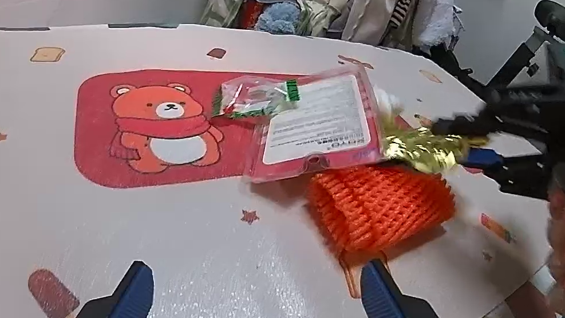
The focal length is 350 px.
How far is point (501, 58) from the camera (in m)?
1.167
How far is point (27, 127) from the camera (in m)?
0.259
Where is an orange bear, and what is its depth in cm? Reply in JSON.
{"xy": [163, 128], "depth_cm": 30.2}
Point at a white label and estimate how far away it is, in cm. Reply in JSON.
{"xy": [328, 120], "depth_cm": 29.6}
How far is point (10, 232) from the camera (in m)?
0.184
